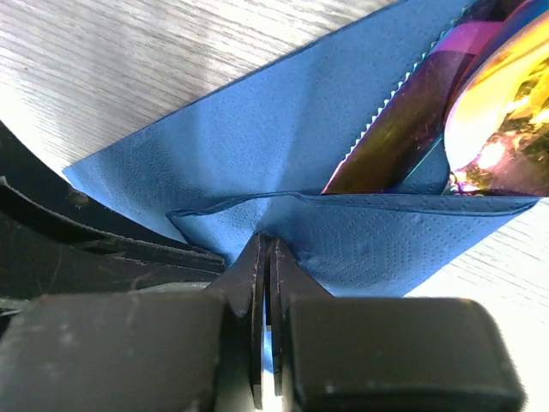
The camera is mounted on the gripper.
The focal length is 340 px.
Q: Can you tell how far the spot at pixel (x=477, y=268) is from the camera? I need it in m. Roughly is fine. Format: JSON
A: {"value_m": 0.12}
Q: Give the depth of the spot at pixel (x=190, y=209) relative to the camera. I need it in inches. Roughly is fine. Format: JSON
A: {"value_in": 6}
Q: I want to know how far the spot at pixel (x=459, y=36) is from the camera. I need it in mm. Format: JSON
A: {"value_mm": 82}
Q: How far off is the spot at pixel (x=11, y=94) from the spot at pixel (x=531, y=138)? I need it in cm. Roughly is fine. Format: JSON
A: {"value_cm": 21}
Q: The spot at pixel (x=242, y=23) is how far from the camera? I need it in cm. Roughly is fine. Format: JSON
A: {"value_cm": 10}
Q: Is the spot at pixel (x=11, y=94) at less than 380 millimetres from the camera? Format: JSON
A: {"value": true}
